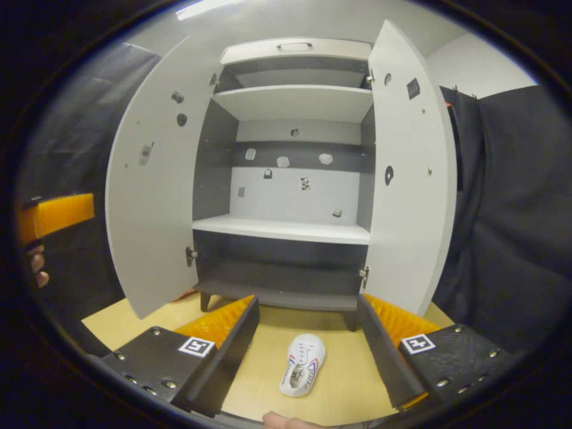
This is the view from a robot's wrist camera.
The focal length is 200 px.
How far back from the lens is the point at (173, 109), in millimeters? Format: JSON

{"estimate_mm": 309}

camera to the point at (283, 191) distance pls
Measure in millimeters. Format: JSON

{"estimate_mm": 708}

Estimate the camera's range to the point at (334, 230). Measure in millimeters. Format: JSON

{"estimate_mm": 506}

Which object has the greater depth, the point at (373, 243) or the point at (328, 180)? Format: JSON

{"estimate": "point at (328, 180)"}

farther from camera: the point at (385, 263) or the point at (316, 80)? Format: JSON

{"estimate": "point at (316, 80)"}

